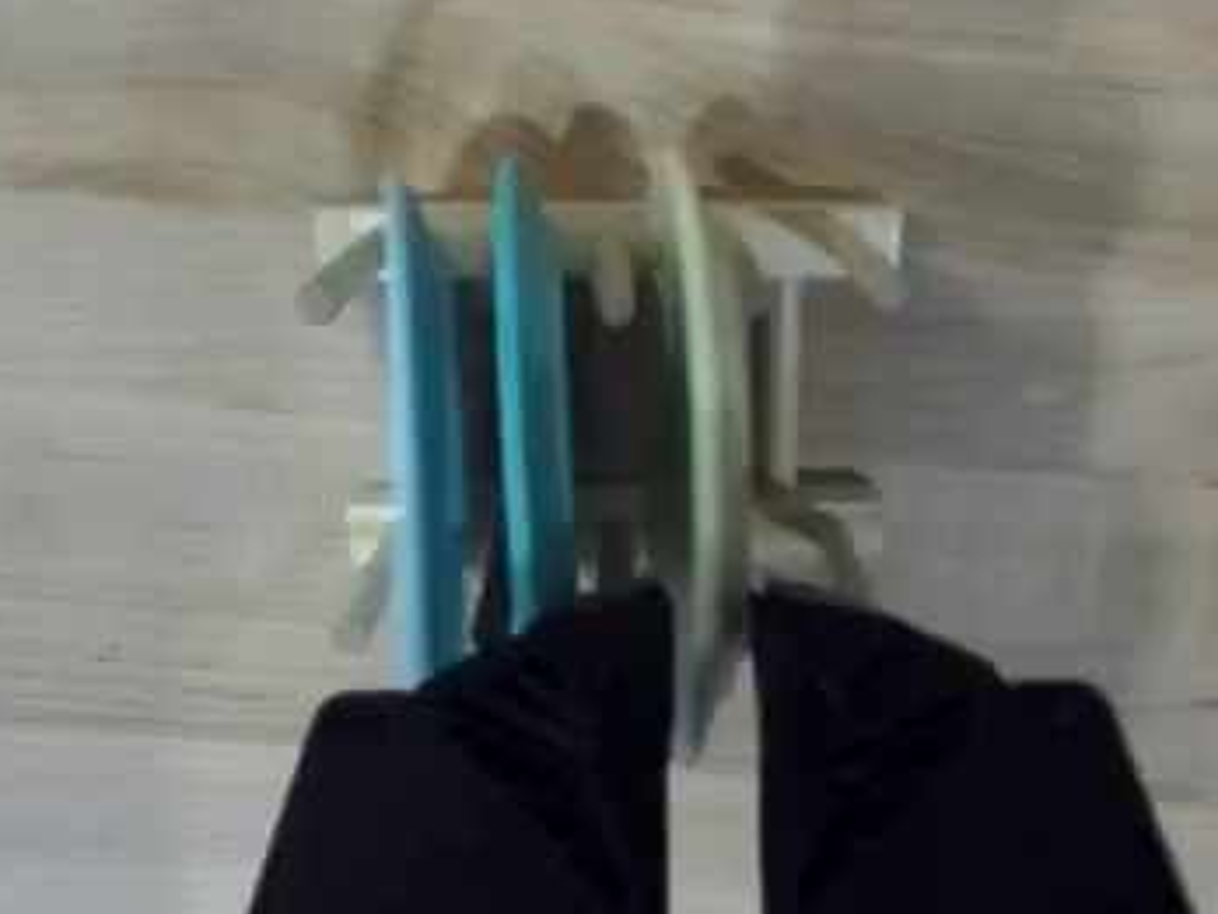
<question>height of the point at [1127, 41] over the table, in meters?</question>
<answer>Measured up from the table, the point at [1127, 41] is at 0.000 metres.</answer>
